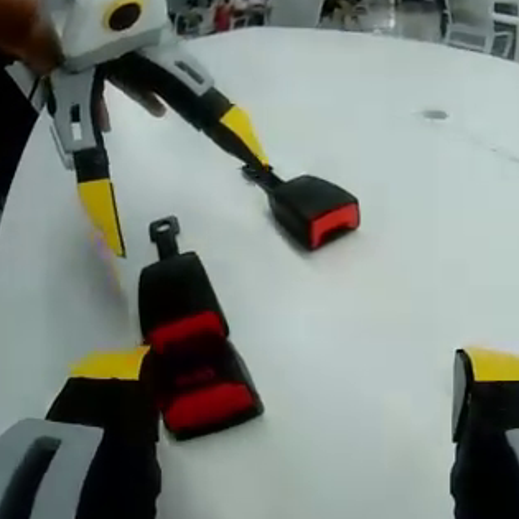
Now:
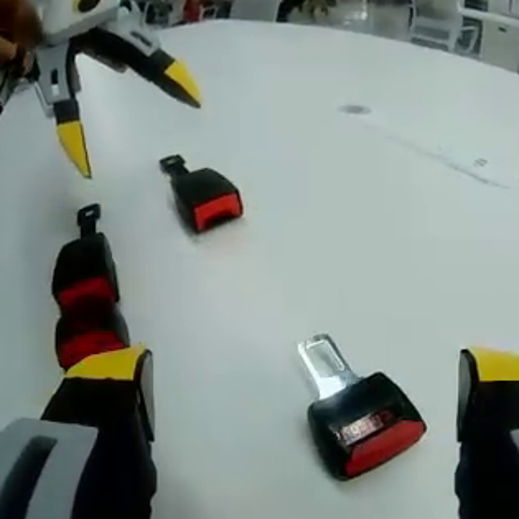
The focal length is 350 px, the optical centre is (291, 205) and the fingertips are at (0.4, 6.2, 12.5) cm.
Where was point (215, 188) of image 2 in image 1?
[330, 199]
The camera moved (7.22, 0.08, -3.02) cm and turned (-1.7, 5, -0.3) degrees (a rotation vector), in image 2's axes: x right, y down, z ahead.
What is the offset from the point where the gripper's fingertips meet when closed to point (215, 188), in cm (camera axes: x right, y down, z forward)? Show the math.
In image 1: (330, 199)
Lens distortion: small
With the camera's turn undone = (330, 199) rotated by (1.7, -5, 0.3) degrees = (299, 189)
Shift in x = 299 - 215 = 84 px
Pixels from centre = 299 - 291 = 8 px
Depth = (focal length * move right - pixels from centre * move ahead) / shift = (350 * 7.22 - 8 * (-3.02)) / 84 = (2527 - (-24.16)) / 84 = 2551.16 / 84 = 30.4 cm
Right of the camera ~ -6.8 cm
Down from the camera ~ -1.5 cm
Offset = (right, down, depth) - fingertips = (-6.8, -1.5, 30.4) - (0.4, 6.2, 12.5) = (-7.2, -7.7, 17.9) cm
Between the fingers? no
